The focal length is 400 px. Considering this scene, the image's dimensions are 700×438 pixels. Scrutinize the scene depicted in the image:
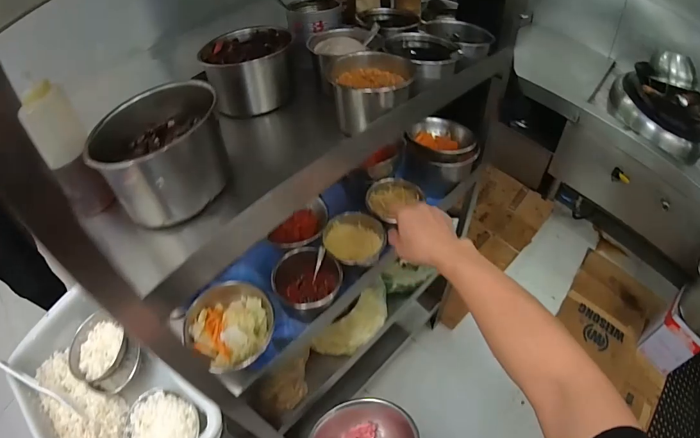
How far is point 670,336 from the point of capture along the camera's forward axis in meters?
1.141

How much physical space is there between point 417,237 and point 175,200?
318 mm

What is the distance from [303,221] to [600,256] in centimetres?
164.4

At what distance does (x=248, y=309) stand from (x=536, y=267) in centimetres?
141.0

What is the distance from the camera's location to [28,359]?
1.962 ft

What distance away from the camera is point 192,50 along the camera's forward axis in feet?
1.978

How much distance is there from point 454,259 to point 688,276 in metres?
1.366

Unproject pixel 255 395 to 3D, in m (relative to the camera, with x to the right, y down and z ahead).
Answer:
(-0.219, 0.397, 0.818)

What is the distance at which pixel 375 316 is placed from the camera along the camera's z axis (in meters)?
0.947

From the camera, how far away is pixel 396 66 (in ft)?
1.734

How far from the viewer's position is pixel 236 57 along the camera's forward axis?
0.561 meters

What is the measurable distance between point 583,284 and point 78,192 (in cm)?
182.0

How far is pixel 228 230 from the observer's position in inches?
15.66

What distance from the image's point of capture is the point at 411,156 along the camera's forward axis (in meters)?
0.859

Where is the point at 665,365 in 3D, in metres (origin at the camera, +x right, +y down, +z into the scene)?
(1.350, 0.538, 1.185)

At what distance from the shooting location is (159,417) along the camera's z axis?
0.598 m

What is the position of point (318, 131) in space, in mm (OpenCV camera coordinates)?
(-59, -170, 743)
